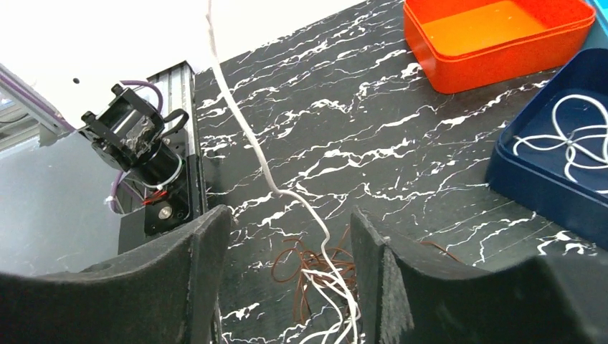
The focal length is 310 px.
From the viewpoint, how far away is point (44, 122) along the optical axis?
644 mm

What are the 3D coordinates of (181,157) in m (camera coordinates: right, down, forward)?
(-0.192, -0.028, 0.485)

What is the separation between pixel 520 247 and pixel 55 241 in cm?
60.9

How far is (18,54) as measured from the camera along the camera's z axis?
0.568 m

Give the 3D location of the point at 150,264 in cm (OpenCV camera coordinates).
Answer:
(-3.8, 2.2, 7.6)

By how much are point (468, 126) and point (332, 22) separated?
1.217ft

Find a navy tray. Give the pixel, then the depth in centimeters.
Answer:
[531,194], 29.2 centimeters

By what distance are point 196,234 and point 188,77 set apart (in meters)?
0.629

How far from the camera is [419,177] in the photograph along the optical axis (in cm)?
36.3

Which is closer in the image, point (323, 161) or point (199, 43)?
point (323, 161)

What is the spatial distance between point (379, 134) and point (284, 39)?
0.343m

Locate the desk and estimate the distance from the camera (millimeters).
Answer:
[373,122], 433 millimeters

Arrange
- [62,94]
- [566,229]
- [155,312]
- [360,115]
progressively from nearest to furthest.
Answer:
[155,312] < [566,229] < [62,94] < [360,115]

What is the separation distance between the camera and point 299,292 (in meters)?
0.320

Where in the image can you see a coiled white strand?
[574, 137]

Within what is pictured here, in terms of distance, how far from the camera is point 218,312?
32.9 centimetres

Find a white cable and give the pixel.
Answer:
(239, 115)

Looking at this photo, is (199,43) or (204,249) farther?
(199,43)

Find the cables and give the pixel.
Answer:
(323, 275)

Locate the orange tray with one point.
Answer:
(459,72)

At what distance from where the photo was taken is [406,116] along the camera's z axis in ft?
1.389

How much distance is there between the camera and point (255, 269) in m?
0.350

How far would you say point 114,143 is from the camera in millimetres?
357
